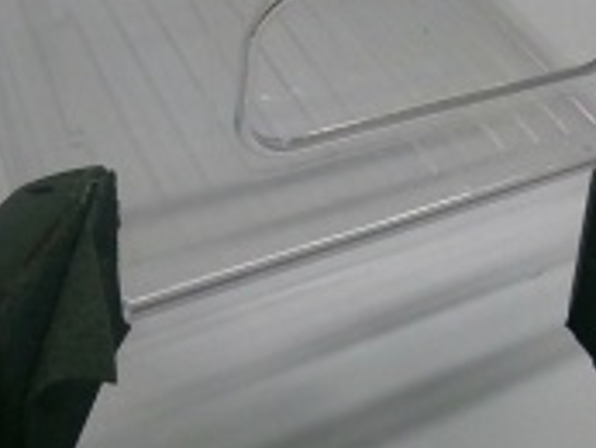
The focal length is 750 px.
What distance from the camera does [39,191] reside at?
0.09 meters

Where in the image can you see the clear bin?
[360,63]

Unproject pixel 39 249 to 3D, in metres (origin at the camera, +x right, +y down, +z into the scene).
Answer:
(-0.028, 0.003, 0.081)

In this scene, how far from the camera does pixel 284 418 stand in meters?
0.14

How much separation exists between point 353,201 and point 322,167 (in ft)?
0.04

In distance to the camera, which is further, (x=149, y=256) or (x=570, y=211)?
(x=570, y=211)

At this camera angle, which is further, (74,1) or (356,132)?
(356,132)

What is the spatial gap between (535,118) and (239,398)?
107 millimetres

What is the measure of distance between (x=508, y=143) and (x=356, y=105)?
0.04 metres

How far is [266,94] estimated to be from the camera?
188mm

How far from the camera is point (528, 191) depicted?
0.18 metres

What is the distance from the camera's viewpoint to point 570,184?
0.18m

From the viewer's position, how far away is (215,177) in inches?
6.64

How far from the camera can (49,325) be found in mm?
82

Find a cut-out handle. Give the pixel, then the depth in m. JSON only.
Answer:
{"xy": [463, 36], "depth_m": 0.217}

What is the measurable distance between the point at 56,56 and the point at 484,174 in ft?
0.38

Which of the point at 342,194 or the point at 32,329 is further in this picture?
the point at 342,194

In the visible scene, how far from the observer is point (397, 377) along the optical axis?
14.4cm

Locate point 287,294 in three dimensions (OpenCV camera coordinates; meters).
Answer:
(-0.002, 0.015, 0.153)
